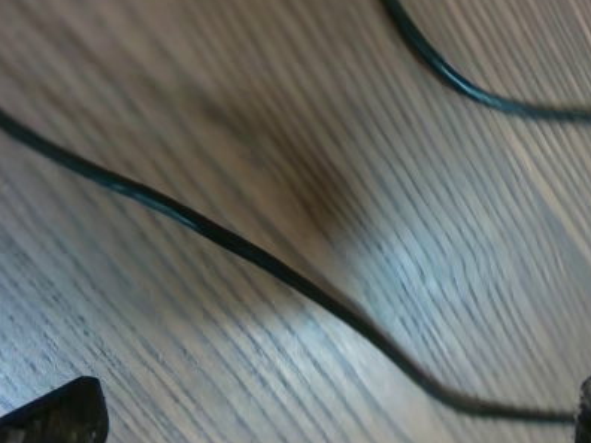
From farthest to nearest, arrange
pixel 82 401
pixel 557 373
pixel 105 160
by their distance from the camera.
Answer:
pixel 557 373
pixel 105 160
pixel 82 401

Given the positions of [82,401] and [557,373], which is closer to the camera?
[82,401]

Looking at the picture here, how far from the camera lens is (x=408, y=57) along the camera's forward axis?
0.17 metres

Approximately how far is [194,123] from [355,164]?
5.8cm

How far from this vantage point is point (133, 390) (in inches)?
7.14

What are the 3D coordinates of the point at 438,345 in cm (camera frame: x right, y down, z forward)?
(5.7, 5.0, 18.9)

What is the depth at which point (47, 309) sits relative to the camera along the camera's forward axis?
17.5 cm

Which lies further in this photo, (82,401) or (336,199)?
(336,199)

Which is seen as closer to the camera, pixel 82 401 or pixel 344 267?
pixel 82 401

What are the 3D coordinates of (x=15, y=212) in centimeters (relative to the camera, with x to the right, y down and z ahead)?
(-9.2, -0.3, 17.1)

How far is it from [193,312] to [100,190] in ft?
0.17

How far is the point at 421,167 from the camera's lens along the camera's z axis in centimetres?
17.9

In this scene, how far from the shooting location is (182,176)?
0.17 m

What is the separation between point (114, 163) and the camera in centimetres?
17.1

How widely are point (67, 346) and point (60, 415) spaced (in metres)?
0.10

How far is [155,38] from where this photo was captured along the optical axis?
0.547 ft

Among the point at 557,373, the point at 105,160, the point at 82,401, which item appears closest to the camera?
the point at 82,401

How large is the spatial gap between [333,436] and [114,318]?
95mm

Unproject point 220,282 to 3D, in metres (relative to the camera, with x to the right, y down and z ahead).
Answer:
(-0.027, 0.022, 0.179)

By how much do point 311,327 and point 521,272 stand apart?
0.09m

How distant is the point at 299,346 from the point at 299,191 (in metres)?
0.06

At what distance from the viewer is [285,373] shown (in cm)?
18.5

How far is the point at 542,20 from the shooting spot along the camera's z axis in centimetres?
17.5
